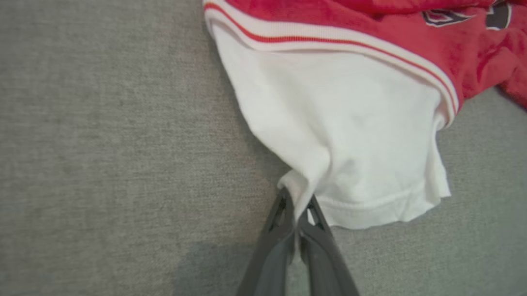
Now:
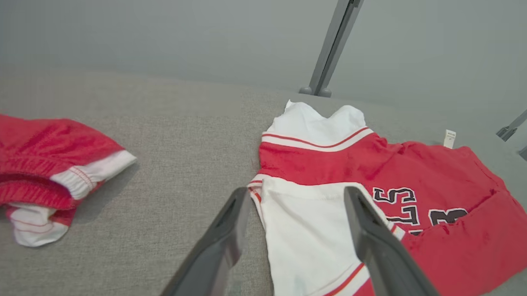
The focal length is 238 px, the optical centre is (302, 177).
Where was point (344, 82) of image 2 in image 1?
out of view
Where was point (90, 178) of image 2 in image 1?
out of view
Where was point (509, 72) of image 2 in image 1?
out of view
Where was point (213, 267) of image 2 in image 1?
on the gripper
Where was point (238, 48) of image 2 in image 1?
out of view
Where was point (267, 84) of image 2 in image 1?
out of view
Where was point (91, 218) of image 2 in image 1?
out of view
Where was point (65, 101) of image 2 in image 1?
out of view
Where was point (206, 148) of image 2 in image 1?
out of view
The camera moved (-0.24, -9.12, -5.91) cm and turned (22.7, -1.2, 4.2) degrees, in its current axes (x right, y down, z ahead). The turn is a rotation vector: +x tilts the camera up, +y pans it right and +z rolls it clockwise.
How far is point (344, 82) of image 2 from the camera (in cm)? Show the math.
In image 1: out of view, so can't triangulate
Depth ≈ 75.1 cm
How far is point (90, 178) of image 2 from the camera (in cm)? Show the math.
In image 1: out of view, so can't triangulate
Depth ≈ 17.1 cm
